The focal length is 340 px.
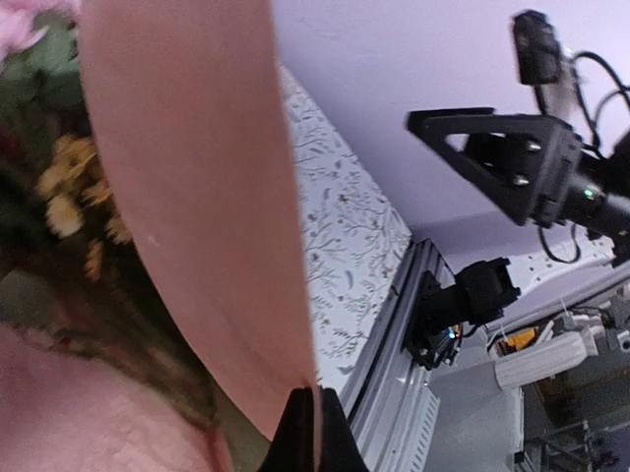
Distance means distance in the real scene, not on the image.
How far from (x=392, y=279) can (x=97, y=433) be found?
0.428 metres

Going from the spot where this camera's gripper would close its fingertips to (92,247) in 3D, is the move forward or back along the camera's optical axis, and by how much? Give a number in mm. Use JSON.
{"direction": "forward", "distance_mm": 73}

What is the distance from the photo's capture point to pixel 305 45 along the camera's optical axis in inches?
24.50

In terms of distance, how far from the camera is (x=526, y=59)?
0.183m

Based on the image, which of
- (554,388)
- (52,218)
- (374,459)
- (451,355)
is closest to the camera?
(52,218)

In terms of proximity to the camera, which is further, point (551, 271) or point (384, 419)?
point (551, 271)

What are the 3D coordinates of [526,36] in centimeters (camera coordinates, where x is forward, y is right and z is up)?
(17.4, 15.0, 13.7)

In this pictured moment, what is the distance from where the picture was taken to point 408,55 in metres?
0.550

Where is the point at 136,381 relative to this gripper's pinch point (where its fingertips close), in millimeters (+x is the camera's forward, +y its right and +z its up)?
(88, -114, -45)

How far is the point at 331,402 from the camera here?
0.081 meters

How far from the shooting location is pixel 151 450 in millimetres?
169

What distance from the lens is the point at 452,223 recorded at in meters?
0.654

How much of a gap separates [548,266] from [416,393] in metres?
0.258

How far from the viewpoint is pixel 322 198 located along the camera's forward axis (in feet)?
1.510

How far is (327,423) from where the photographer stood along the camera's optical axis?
71 mm

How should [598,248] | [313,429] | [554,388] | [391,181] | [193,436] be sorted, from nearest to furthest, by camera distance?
[313,429] < [193,436] < [598,248] < [391,181] < [554,388]

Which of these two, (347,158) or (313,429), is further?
(347,158)

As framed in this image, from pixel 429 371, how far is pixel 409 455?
14.1cm

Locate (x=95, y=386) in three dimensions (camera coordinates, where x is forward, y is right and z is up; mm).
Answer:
(166, -136, -98)

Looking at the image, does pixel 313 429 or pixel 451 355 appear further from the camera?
pixel 451 355

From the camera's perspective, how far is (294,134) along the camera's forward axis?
492mm

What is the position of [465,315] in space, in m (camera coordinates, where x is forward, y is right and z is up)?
(0.447, 0.225, -0.122)

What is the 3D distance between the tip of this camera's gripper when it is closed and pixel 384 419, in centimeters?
30.2

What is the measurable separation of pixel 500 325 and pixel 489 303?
1.155 feet

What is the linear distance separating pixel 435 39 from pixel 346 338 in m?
0.529

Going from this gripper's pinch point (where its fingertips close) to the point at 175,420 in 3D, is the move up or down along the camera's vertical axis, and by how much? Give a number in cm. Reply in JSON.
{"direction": "down", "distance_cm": 7.7}

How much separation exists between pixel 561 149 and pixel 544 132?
1.7 centimetres
